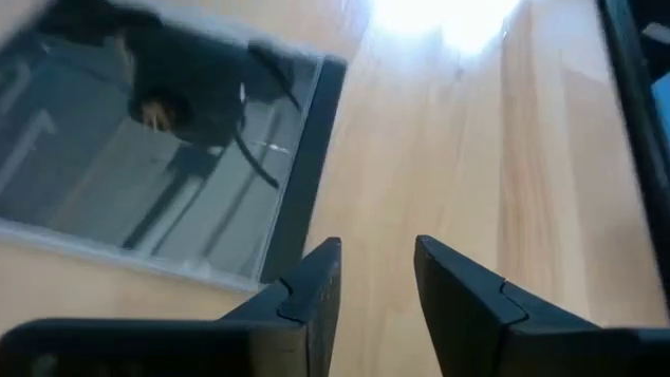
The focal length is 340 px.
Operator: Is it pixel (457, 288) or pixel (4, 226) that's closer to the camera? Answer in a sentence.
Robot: Pretty sure it's pixel (457, 288).
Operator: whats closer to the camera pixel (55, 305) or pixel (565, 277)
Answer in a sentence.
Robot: Pixel (55, 305) is nearer.
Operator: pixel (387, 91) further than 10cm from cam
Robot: yep
